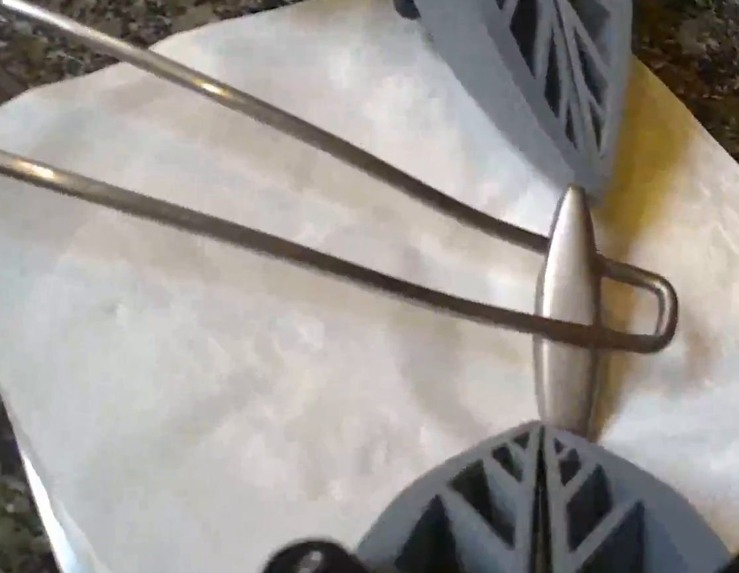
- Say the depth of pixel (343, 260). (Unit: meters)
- About 0.126 meters.
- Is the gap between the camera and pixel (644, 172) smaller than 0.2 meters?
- Yes.
